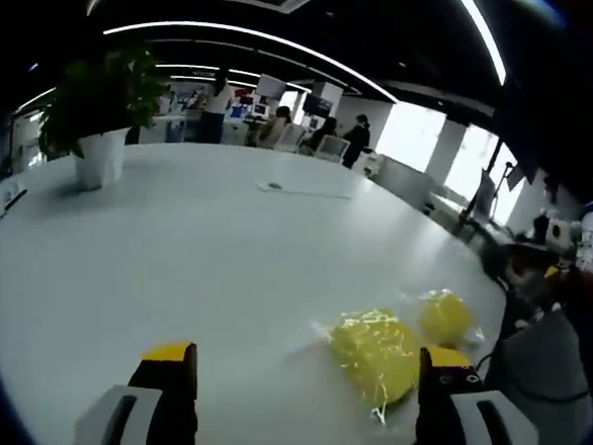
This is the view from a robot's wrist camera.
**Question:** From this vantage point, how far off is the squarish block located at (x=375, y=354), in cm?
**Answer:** Roughly 13.9 cm.

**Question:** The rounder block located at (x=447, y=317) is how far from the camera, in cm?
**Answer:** Roughly 20.4 cm.

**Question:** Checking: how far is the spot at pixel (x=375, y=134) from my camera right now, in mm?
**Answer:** Roughly 5320 mm.

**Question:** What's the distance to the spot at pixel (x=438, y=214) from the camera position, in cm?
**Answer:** Roughly 190.9 cm.

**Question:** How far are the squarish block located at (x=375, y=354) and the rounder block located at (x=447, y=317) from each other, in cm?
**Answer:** Roughly 14.6 cm.

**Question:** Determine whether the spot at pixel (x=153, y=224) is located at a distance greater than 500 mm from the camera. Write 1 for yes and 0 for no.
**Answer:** 0

